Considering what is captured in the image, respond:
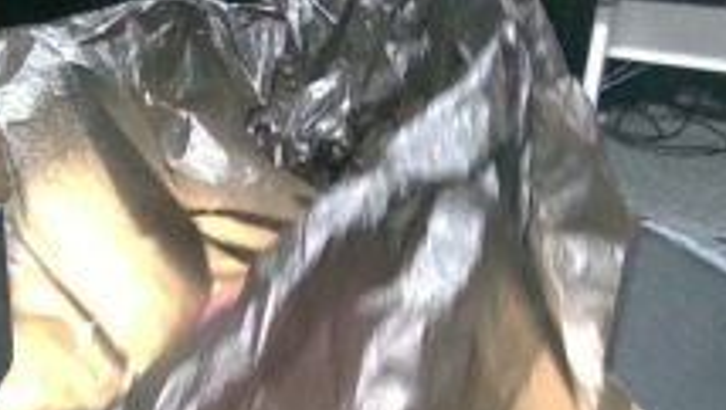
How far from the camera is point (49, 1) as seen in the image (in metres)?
1.474

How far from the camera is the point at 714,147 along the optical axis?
193.8 cm

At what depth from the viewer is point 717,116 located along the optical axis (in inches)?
81.62

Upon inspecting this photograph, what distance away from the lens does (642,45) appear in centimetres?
184.1

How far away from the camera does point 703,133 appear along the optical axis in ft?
6.535

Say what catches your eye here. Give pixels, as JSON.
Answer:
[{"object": "bag", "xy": [283, 289]}]

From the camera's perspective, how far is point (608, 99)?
2083 millimetres
